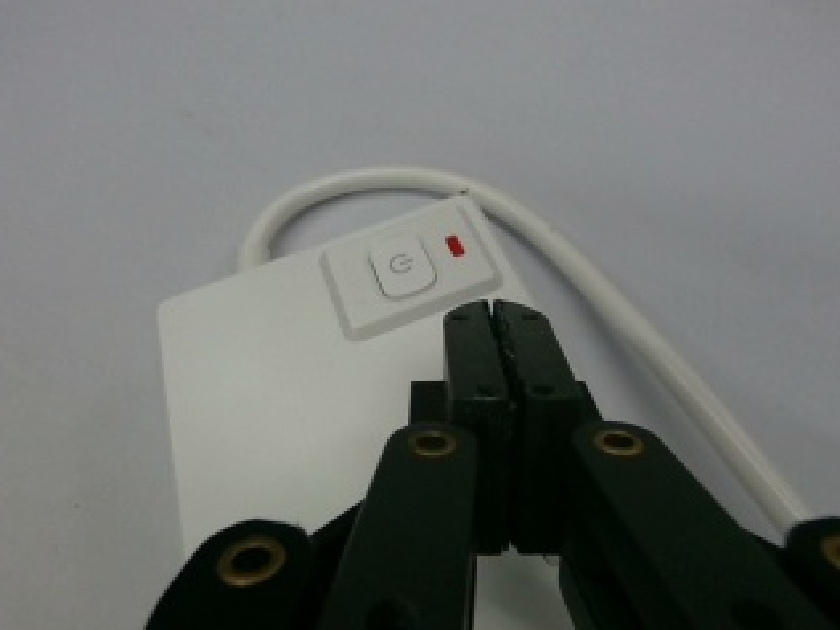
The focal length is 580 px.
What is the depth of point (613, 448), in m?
0.071
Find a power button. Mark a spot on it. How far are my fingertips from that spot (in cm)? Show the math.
Where the fingertips would meet: pixel (487, 345), depth ≈ 11.2 cm
Power button: pixel (398, 255), depth ≈ 13.9 cm
Ahead = object depth - fingertip depth = 13.9 - 11.2 = 2.7 cm
Right of the fingertips ≈ -1.9 cm
Down from the fingertips ≈ -2.0 cm
Distance = √(ahead² + right² + down²) = √(2.7² + (-1.9)² + (-2.0)²) = 3.9 cm
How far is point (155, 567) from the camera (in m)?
0.129
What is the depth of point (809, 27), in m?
0.215
